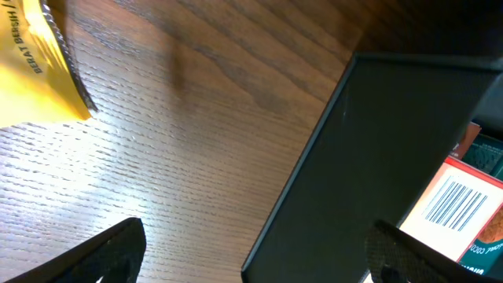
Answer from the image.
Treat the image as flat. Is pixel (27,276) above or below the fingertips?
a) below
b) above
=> a
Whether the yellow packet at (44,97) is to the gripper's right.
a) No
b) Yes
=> a
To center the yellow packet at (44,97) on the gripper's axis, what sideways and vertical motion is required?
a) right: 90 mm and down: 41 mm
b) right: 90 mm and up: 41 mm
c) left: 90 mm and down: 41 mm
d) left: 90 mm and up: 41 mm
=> d
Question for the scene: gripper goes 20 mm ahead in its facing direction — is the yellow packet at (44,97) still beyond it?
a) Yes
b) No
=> a
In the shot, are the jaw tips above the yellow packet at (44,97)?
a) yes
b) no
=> b
